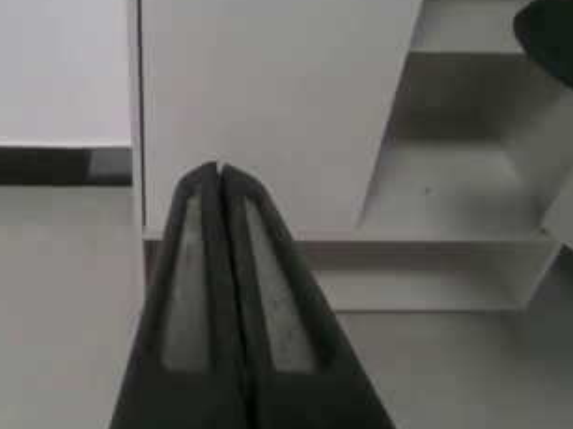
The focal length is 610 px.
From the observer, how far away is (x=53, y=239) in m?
0.887

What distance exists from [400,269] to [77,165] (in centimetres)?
52.8

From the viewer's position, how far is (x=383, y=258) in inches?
36.08

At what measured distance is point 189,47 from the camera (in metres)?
0.581

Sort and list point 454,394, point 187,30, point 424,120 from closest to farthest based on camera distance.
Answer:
point 187,30 < point 454,394 < point 424,120

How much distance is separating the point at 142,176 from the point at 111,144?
334 millimetres

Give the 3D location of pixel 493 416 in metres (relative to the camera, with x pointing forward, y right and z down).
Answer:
(0.811, 0.249, 0.250)

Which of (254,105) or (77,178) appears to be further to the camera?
(77,178)

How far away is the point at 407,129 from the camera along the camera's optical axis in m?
0.960

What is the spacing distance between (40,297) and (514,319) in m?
0.673

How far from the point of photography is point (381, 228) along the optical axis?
80.5cm

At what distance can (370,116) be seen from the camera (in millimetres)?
673

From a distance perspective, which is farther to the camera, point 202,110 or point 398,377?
point 398,377

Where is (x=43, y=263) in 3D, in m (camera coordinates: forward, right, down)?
(0.851, -0.357, 0.074)

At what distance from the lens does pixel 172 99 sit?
612mm

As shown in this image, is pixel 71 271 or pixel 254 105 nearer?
pixel 254 105

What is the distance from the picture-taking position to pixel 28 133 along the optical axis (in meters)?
0.919

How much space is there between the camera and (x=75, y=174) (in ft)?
3.187

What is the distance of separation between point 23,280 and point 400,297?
1.759ft

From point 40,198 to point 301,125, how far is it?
1.663ft

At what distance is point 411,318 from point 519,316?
0.528 feet

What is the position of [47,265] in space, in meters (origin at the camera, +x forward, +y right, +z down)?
(0.849, -0.350, 0.076)

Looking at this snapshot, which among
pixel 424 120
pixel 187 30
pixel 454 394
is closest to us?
pixel 187 30
